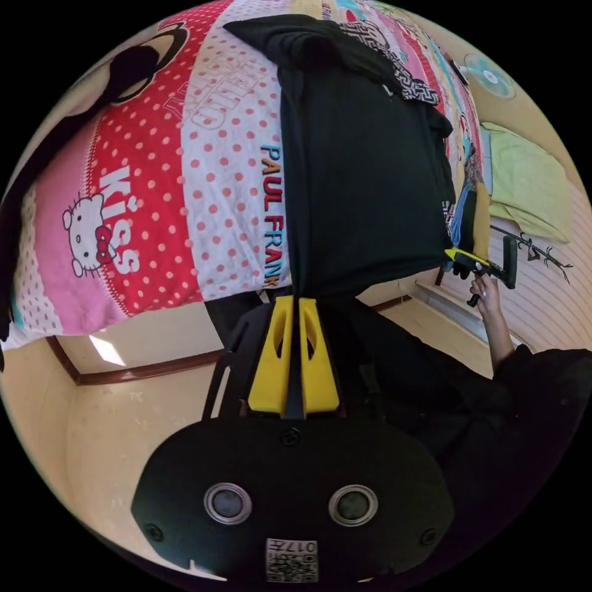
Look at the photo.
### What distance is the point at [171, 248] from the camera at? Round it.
13 centimeters.

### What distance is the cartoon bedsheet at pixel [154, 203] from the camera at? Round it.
11 centimeters.

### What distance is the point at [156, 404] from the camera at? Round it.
61 centimeters.

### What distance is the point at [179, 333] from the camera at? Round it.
80 centimeters.

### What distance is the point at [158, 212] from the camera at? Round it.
11 centimeters.

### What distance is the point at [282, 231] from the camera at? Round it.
19 centimeters.

